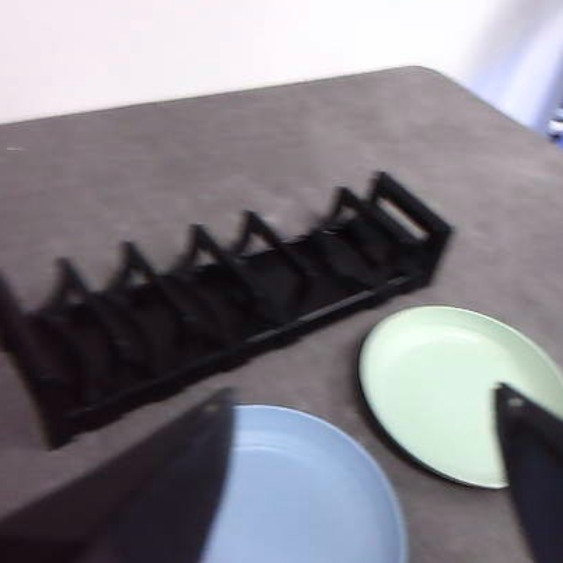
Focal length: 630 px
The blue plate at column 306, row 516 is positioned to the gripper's left.
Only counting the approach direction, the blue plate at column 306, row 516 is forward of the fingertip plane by 254 mm.
